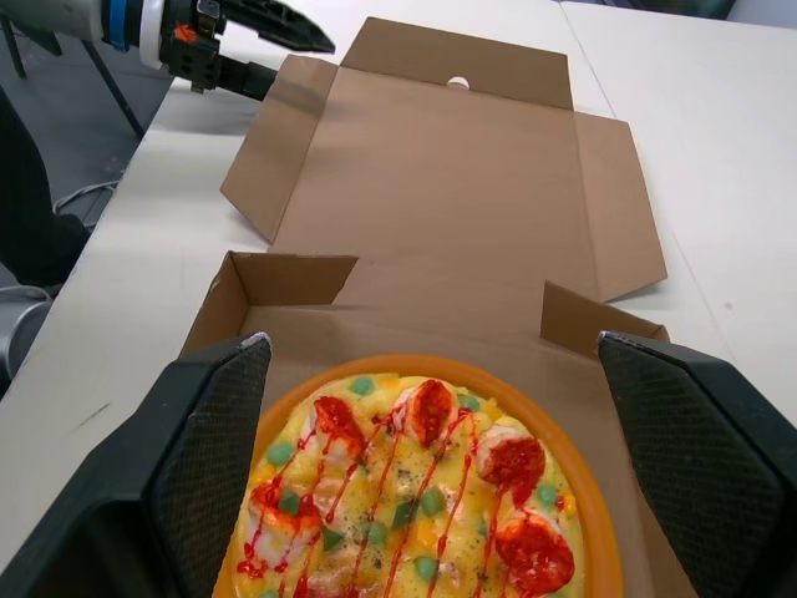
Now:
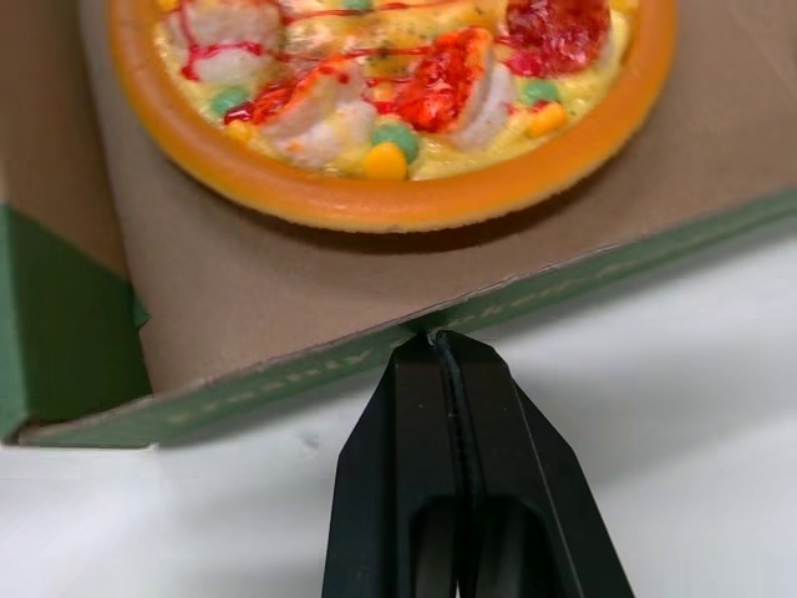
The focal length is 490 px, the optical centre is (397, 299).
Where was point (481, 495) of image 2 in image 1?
on the gripper
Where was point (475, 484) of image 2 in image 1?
on the gripper
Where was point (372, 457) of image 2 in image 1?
on the gripper
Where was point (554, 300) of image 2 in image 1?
out of view
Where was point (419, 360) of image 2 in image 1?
on the gripper
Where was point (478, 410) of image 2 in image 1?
on the gripper
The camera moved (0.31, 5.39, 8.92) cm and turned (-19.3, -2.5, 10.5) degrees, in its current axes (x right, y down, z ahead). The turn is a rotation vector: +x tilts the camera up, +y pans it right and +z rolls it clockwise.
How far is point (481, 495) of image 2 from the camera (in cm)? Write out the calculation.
Same point in image 1: it moves with the camera, so can't triangulate
Depth ≈ 5.8 cm
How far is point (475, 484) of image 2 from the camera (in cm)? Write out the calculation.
Same point in image 1: it moves with the camera, so can't triangulate
Depth ≈ 6.0 cm
